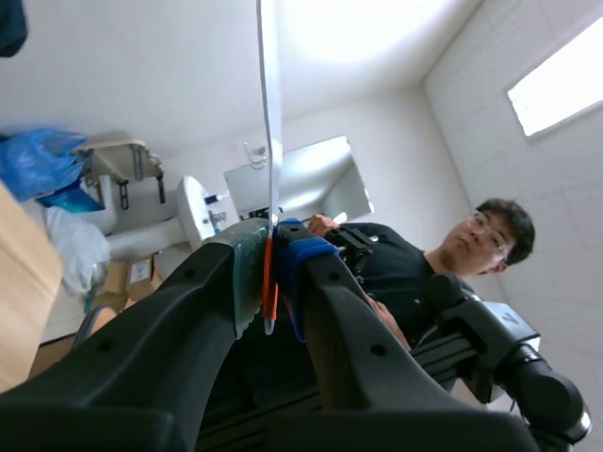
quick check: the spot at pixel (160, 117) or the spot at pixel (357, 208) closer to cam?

the spot at pixel (160, 117)

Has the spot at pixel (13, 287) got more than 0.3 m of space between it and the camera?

yes

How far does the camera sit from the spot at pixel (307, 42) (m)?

1.67 m

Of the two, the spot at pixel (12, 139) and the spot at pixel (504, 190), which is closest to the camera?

the spot at pixel (12, 139)

